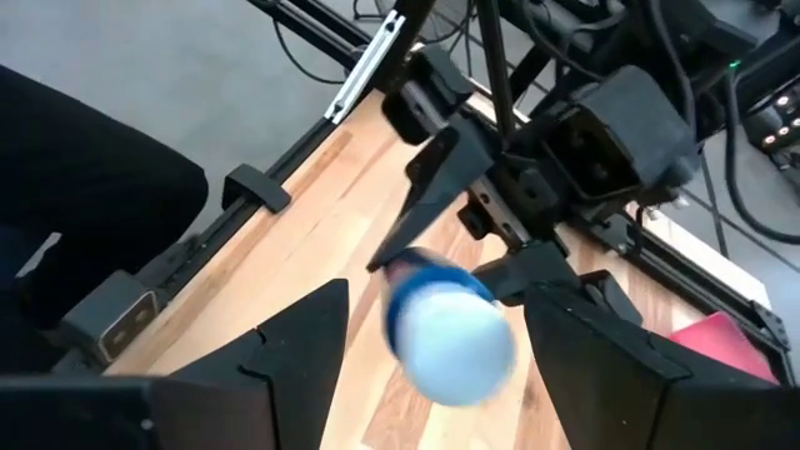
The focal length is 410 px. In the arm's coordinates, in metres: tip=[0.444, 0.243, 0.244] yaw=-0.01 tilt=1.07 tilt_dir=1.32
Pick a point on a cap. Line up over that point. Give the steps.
Cap: at (436, 328)
Going straight down, the gripper lands at: (439, 295)
Error right in the image: about -0.006 m
Error up in the image: about -0.014 m
Image right, in the arm's axes = (cos(yaw), sin(yaw)) = (cos(-0.01), sin(-0.01)) = (1.000, -0.010)
Image up, in the arm's axes = (-sin(yaw), cos(yaw)) = (0.010, 1.000)
Move = error right * image right + error up * image up = -0.006 * (1.000, -0.010) + (-0.014) * (0.010, 1.000) = (-0.006, -0.014) m
Goal = tip + move = (0.444, 0.243) + (-0.006, -0.014) = (0.438, 0.229) m
Distance to move = sqrt((-0.006)^2 + (-0.014)^2) = 0.015 m
Lined up already (within 0.02 m)? 0.015 < 0.02, so yes
